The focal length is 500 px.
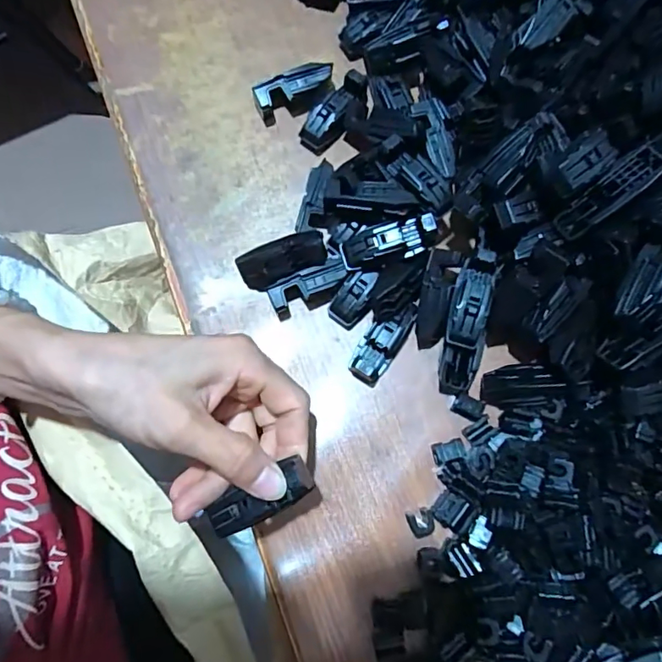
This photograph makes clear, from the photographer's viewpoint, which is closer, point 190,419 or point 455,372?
point 190,419

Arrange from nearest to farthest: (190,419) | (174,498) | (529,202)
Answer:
(190,419) → (174,498) → (529,202)

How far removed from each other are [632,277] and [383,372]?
13.5cm

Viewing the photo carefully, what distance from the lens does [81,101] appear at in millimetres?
930

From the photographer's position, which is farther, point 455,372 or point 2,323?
point 455,372

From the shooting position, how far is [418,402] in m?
0.29

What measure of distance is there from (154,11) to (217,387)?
0.28 meters

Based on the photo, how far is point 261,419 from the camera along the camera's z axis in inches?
9.99

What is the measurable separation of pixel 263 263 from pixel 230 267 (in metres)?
0.03

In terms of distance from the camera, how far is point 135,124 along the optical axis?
0.32m

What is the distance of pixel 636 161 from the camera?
0.796ft

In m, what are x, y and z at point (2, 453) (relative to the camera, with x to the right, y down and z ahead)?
(-0.192, 0.072, 0.292)

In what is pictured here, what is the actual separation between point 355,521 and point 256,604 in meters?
0.19

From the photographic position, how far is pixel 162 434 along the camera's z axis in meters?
0.20

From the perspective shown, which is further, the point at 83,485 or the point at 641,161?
the point at 83,485

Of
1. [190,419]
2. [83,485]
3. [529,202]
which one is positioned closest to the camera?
[190,419]

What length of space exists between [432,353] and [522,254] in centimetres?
7.5

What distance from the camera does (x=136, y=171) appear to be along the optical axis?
1.033 feet

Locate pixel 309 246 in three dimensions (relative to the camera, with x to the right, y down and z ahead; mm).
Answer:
(-12, -48, 281)

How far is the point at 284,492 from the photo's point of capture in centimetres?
22.2

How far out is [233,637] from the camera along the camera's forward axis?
310 mm

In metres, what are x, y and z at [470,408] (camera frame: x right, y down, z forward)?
(0.078, 0.044, 0.280)

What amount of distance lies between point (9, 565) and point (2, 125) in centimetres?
90.1
